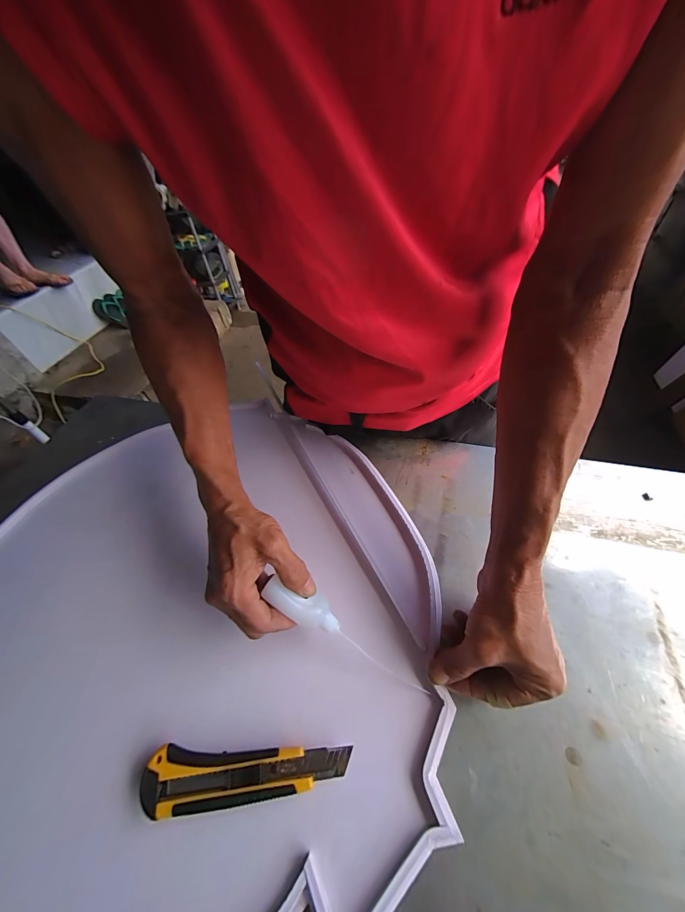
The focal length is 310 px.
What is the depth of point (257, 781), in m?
0.247
